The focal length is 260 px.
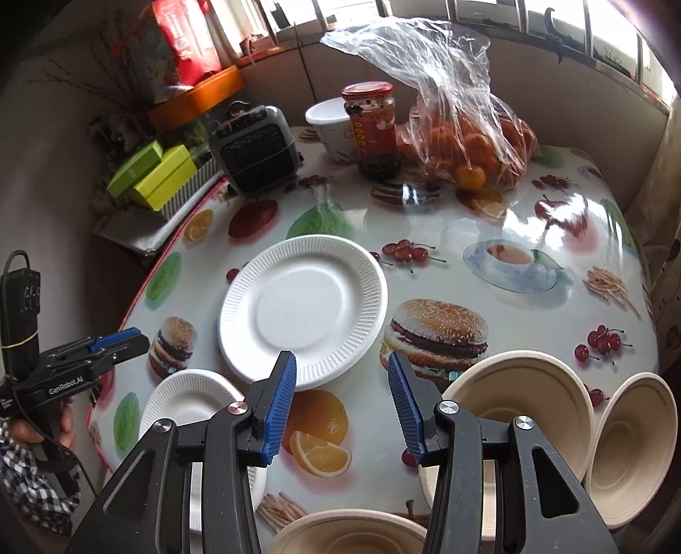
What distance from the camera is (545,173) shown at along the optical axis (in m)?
0.288

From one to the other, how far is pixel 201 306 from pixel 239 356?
0.115 m

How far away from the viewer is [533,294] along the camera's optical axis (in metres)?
0.208

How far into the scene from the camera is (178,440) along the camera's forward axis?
6.0cm

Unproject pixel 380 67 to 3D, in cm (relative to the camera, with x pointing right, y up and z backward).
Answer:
(5.8, 31.4, -27.0)

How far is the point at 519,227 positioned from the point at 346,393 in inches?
10.44

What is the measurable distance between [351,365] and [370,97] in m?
0.289

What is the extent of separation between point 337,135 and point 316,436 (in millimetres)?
381

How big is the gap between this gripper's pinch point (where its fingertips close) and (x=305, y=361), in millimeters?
100

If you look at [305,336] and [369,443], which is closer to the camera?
[369,443]

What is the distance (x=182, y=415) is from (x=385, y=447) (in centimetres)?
21.4

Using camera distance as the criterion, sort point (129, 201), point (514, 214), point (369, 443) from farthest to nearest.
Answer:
point (129, 201)
point (514, 214)
point (369, 443)

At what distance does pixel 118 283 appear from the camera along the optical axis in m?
0.873

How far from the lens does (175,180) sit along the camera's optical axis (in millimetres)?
473

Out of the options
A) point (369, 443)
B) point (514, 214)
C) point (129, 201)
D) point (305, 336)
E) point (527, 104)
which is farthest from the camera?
point (129, 201)

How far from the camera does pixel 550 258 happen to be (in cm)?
22.0

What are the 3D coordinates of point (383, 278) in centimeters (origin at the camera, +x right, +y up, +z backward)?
(4.1, 1.0, -24.3)

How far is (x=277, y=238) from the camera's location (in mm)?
327

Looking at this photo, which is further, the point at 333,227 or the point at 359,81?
the point at 359,81

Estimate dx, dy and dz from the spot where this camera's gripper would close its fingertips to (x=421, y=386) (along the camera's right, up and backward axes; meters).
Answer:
(0.028, 0.002, 0.043)

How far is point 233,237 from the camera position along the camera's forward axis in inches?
13.99

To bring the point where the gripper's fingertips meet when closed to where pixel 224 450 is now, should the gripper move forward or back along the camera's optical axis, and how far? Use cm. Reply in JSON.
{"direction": "back", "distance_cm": 7.4}

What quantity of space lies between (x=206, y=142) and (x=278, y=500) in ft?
2.342

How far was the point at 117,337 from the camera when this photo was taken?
18.0cm

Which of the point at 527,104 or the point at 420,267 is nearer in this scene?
the point at 420,267

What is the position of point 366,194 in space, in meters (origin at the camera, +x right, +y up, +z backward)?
(0.036, 0.126, -0.333)

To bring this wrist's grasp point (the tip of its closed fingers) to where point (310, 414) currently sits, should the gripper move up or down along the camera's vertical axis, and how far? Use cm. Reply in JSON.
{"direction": "down", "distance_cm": 7.0}
